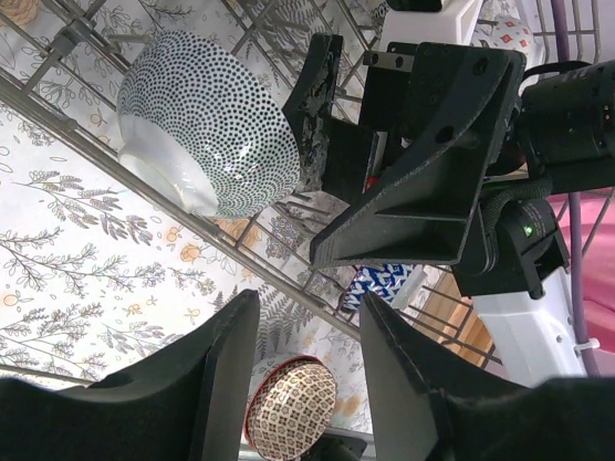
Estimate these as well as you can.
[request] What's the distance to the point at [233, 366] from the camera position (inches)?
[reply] 4.3 inches
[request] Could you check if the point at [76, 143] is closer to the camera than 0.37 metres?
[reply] Yep
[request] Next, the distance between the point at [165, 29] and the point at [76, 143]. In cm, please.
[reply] 20.6 centimetres
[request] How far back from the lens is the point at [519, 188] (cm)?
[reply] 27.4 centimetres
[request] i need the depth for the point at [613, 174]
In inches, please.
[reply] 9.3 inches
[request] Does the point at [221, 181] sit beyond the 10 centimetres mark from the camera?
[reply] Yep
